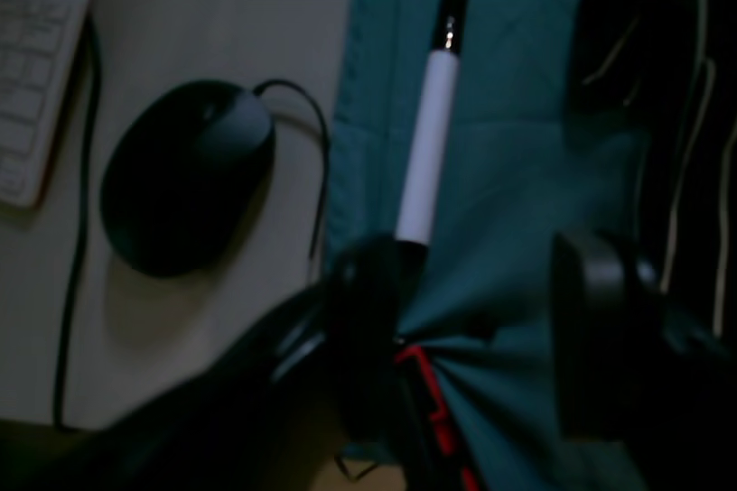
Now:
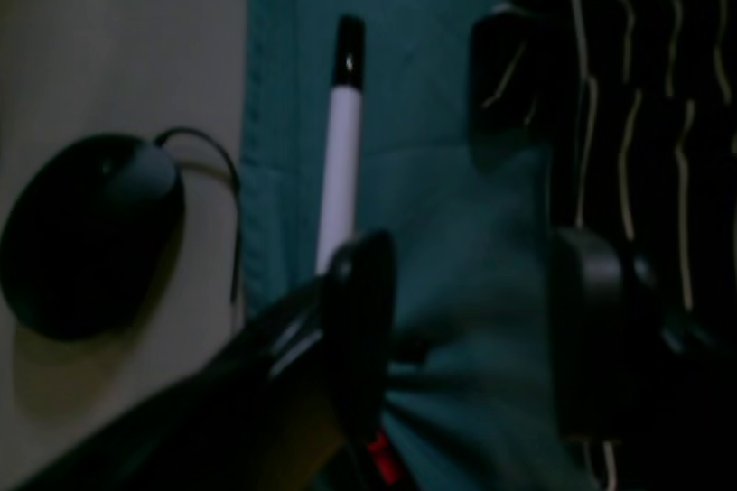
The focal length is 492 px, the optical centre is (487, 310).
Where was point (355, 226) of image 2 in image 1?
[438, 196]
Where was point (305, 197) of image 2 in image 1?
[392, 160]
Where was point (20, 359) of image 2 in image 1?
[109, 289]
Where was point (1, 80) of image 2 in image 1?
[108, 15]
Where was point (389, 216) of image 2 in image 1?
[472, 189]
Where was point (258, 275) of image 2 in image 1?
[339, 232]
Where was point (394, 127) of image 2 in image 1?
[488, 97]
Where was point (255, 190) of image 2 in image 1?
[345, 149]
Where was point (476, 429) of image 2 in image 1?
[537, 412]
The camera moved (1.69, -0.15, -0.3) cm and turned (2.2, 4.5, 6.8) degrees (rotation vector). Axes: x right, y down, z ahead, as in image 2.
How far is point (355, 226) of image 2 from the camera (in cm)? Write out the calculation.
Match in image 1: (438, 196)
Lens distortion: small
With the camera's turn undone = (438, 196) rotated by (-2.2, -4.5, -6.8) degrees = (387, 223)
Parallax in x = 387 - 355 = 32 px
Pixels from centre = 387 - 487 = -100 px
Depth = (focal length * move right - pixels from centre * move ahead) / parallax = (492 * 1.69 - (-100) * (-0.3)) / 32 = (831.48 - 30) / 32 = 801.48 / 32 = 25.0 cm
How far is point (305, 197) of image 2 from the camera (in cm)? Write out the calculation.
Match in image 1: (392, 160)
Lens distortion: small
With the camera's turn undone = (392, 160) rotated by (-2.2, -4.5, -6.8) degrees = (336, 192)
Parallax in x = 336 - 305 = 31 px
Pixels from centre = 336 - 487 = -151 px
Depth = (focal length * move right - pixels from centre * move ahead) / parallax = (492 * 1.69 - (-151) * (-0.3)) / 31 = (831.48 - 45.3) / 31 = 786.18 / 31 = 25.4 cm
